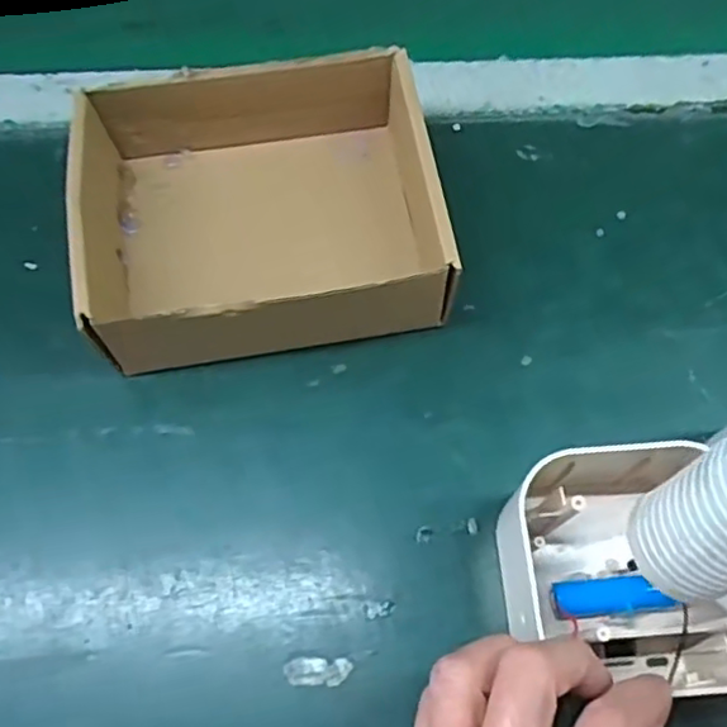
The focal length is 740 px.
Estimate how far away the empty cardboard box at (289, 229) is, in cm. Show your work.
Opposite edges: (66, 240), (439, 179)
Physical size ≈ 18.7 cm
Size in pixels = √((439 - 66)² + (240 - 179)²) = 378 px
Distance from the camera = focal length × physical size / size in pixels = 740 × 18.7 / 378 = 36.6 cm
